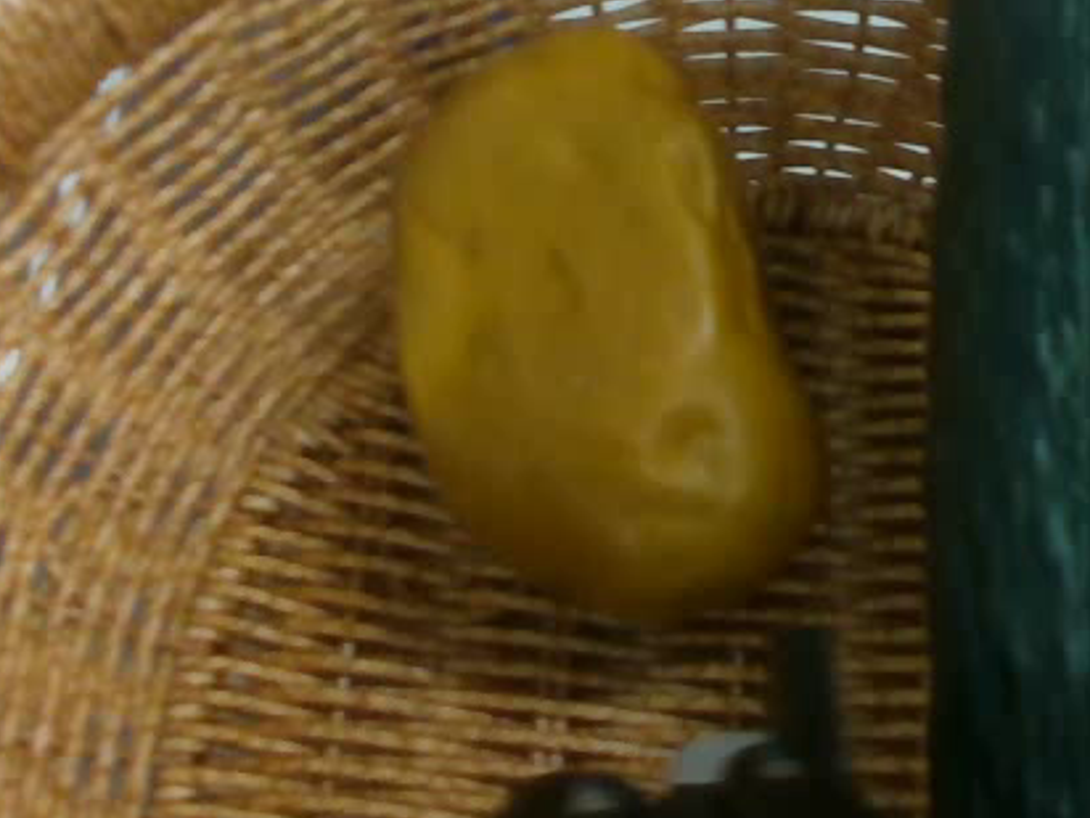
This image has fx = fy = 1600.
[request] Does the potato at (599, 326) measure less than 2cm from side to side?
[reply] Nope
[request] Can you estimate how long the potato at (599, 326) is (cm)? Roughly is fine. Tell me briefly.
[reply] Tip to tip, the potato at (599, 326) measures about 9cm.
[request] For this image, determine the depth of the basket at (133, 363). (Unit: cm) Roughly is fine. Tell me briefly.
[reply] The basket at (133, 363) has a depth from the camera of 26cm.
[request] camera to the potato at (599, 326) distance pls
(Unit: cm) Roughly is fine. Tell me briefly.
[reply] The distance from the camera to the potato at (599, 326) is 23cm.
